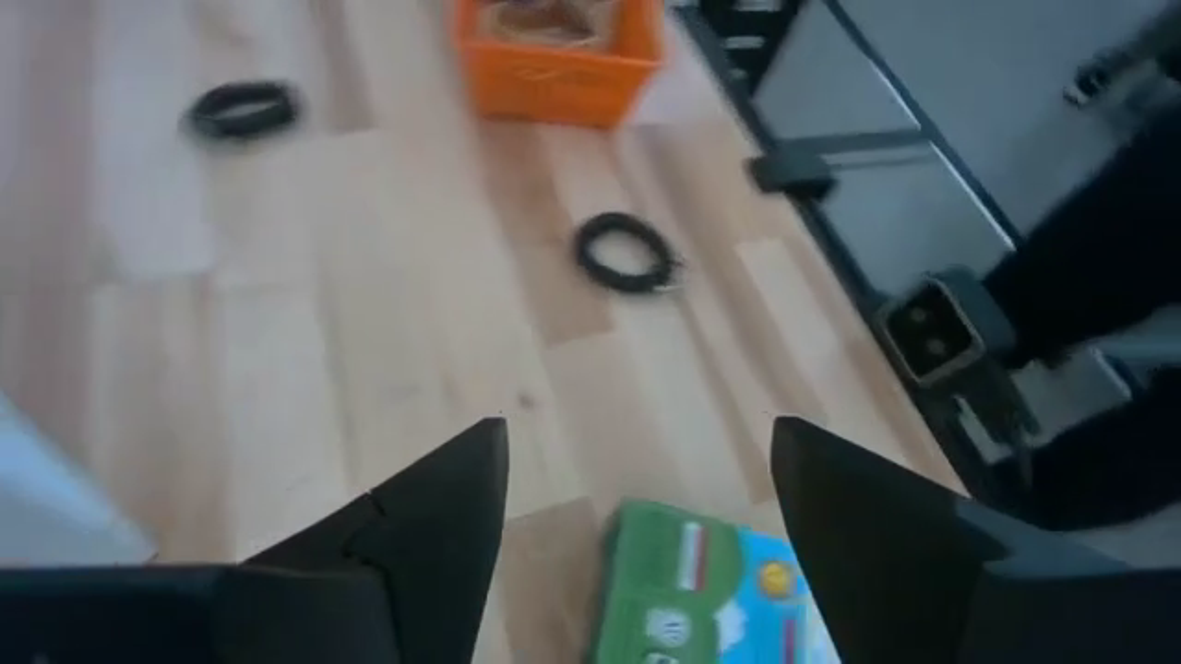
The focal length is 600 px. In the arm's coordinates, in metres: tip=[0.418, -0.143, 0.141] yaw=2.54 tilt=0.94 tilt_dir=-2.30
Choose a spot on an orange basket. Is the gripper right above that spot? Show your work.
Orange basket: pixel (567, 85)
Going straight down, the gripper lands at: (556, 593)
Offset right in the image: about -0.008 m
Offset up in the image: about 0.257 m
Image right, in the arm's axes = (cos(yaw), sin(yaw)) = (cos(2.54), sin(2.54)) = (-0.824, 0.566)
Image up, in the arm's axes = (-sin(yaw), cos(yaw)) = (-0.566, -0.824)
Move = offset right * image right + offset up * image up = -0.008 * (-0.824, 0.566) + 0.257 * (-0.566, -0.824) = (-0.139, -0.216) m
Goal = tip + move = (0.418, -0.143) + (-0.139, -0.216) = (0.279, -0.359) m
Distance to move = sqrt((-0.139)^2 + (-0.216)^2) = 0.257 m
Lined up (within 0.02 m)? 0.257 >= 0.02, so no
